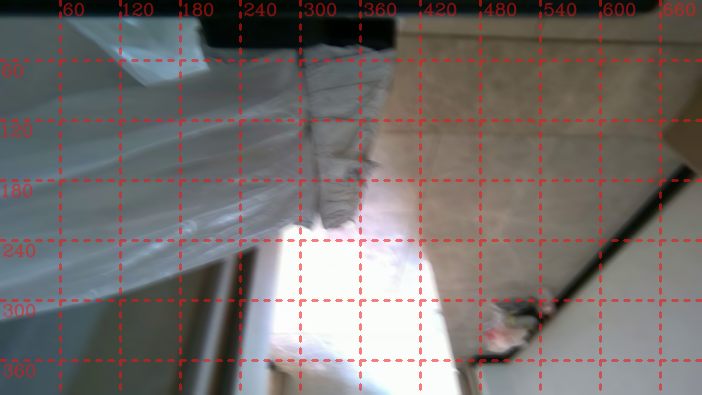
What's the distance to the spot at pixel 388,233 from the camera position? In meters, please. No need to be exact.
I'd estimate 1.2 m.
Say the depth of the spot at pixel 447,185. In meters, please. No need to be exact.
About 1.1 m.
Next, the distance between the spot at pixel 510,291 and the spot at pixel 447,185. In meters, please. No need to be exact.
They're about 0.8 m apart.
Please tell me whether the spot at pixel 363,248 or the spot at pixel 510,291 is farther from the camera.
The spot at pixel 510,291 lies farther out.
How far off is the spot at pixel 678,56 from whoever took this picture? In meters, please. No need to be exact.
Estimated at 0.8 m.
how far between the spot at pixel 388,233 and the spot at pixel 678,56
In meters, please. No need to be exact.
approx 0.9 m
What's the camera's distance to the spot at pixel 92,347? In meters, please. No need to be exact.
That's 0.3 m.
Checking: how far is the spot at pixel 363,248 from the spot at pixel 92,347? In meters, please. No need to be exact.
Somewhere around 1.0 m.
